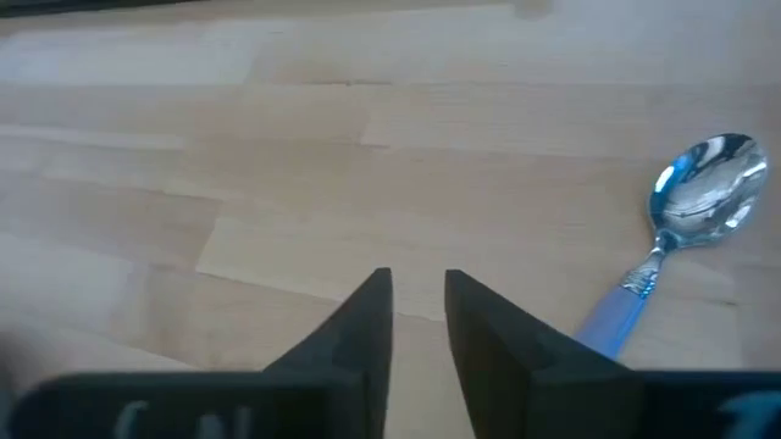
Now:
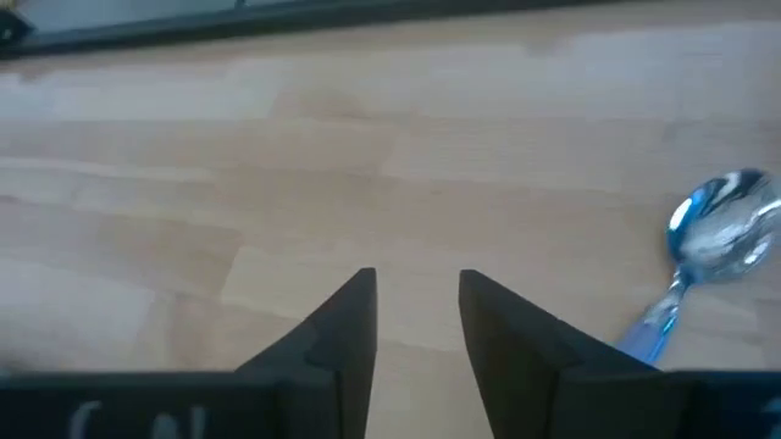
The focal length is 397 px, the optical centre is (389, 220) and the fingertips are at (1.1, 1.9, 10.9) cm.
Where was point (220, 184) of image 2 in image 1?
[196, 153]
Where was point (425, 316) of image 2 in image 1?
[406, 285]
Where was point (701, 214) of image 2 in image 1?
[685, 178]
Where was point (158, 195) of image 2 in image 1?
[132, 164]
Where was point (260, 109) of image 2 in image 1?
[238, 74]
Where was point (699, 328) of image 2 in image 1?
[677, 293]
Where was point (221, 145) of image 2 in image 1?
[197, 113]
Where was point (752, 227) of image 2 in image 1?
[735, 190]
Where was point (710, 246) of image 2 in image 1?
[693, 211]
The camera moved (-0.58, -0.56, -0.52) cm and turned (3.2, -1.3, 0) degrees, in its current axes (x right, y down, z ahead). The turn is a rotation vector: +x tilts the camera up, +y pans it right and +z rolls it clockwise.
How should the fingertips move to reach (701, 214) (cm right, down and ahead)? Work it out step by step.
In image 1: (685, 178)
Lens distortion: small
Without the rotation = (685, 178) rotated by (-3.2, 1.3, 0) degrees = (698, 200)
Parallax in y = 200 − 214 = -14 px
Pixels from centre = 200 − 220 = -20 px
Depth = (focal length × move down − pixels from centre × move ahead) ÷ parallax = (397 × (-0.56) − (-20) × (-0.52)) ÷ (-14) = (-222.32 − 10.4) ÷ (-14) = -232.72 ÷ (-14) = 16.6 cm
Right of the camera ≈ 13.2 cm
Down from the camera ≈ -0.3 cm
Offset = (right, down, depth) − fingertips = (13.2, -0.3, 16.6) − (1.1, 1.9, 10.9) = (12.1, -2.2, 5.7) cm
Would closing now pinch that exact spot? no
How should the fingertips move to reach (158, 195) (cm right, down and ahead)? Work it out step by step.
In image 1: (132, 164)
Lens distortion: small
Without the rotation = (132, 164) rotated by (-3.2, 1.3, 0) degrees = (146, 187)
Parallax in x = 146 − 158 = -12 px
Pixels from centre = 146 − 389 = -243 px
Depth = (focal length × move right − pixels from centre × move ahead) ÷ parallax = (397 × (-0.58) − (-243) × (-0.52)) ÷ (-12) = (-230.26 − 126.36) ÷ (-12) = -356.62 ÷ (-12) = 29.7 cm
Right of the camera ≈ -17.5 cm
Down from the camera ≈ -1.8 cm
Offset = (right, down, depth) − fingertips = (-17.5, -1.8, 29.7) − (1.1, 1.9, 10.9) = (-18.6, -3.7, 18.8) cm
Would closing now pinch that exact spot? no
